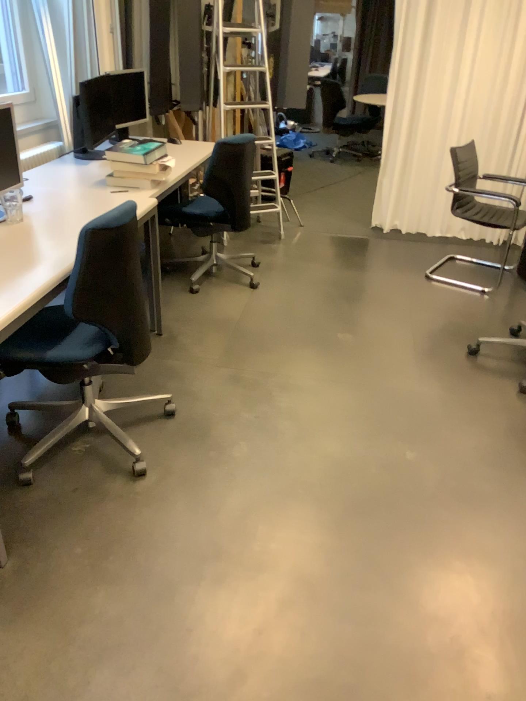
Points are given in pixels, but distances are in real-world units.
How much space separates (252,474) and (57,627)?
32.8 inches

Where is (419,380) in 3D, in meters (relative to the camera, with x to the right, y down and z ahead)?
(0.76, 0.18, 2.81)

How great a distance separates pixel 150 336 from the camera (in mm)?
3047

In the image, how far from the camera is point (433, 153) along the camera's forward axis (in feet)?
15.0

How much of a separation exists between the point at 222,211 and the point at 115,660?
2614mm

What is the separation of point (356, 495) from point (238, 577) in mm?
552

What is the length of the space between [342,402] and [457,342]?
0.94 m

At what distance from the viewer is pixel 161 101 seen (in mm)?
4207

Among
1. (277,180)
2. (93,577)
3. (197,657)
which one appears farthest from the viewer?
(277,180)

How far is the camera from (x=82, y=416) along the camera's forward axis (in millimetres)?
2346

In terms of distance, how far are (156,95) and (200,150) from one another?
92 centimetres

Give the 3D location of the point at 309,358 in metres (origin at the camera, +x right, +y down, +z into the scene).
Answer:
(0.24, 0.08, 2.96)

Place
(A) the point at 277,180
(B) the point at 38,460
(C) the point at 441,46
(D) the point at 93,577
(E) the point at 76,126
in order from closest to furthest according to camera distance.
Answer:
(D) the point at 93,577 < (B) the point at 38,460 < (E) the point at 76,126 < (C) the point at 441,46 < (A) the point at 277,180

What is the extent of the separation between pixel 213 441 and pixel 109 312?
700mm

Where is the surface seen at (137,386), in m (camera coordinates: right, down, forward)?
(-0.57, 0.20, 2.64)

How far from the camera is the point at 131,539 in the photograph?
1862 millimetres

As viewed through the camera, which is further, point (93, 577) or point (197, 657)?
point (93, 577)

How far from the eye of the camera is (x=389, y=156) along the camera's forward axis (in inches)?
183

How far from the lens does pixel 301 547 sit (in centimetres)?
185

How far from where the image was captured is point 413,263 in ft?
14.0

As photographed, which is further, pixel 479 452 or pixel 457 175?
pixel 457 175

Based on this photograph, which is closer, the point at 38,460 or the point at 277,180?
the point at 38,460

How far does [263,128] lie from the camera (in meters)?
4.42
